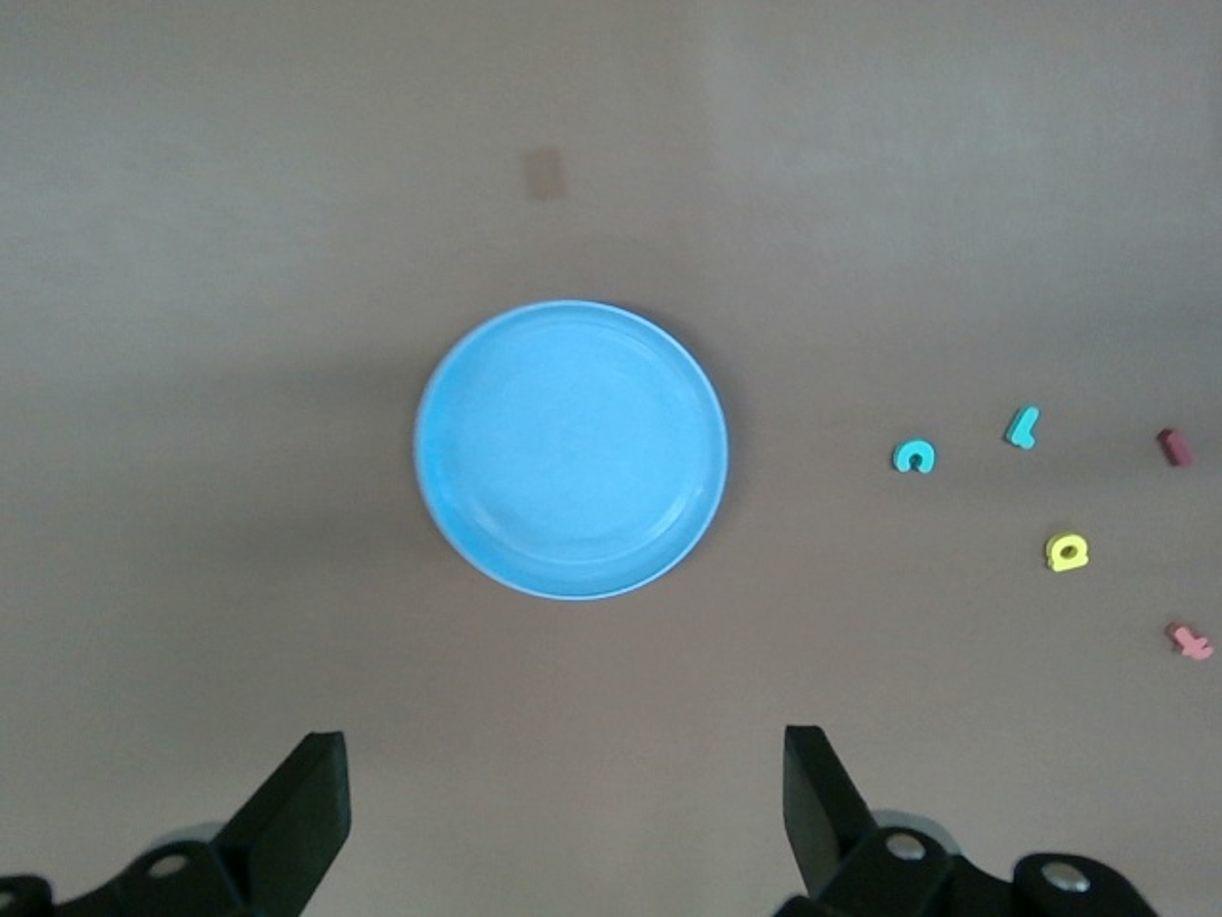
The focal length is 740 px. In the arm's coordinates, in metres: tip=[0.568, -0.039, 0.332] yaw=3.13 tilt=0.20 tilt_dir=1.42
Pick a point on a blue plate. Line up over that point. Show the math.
Blue plate: at (575, 453)
Where the gripper would land: (613, 417)
Gap right in the picture ≈ -0.026 m
Gap up in the picture ≈ -0.024 m
Picture right, in the arm's axes = (cos(yaw), sin(yaw)) = (cos(3.13), sin(3.13)) = (-1.000, 0.012)
Picture up, in the arm's axes = (-sin(yaw), cos(yaw)) = (-0.012, -1.000)
Move = gap right × picture right + gap up × picture up = -0.026 × (-1.000, 0.012) + (-0.024) × (-0.012, -1.000) = (0.026, 0.024) m
Target = tip + move = (0.568, -0.039) + (0.026, 0.024) = (0.594, -0.015) m
Distance to move = √(0.026² + 0.024²) = 0.035 m
Lined up before moving (within 0.02 m)? 0.035 ≥ 0.02, so no
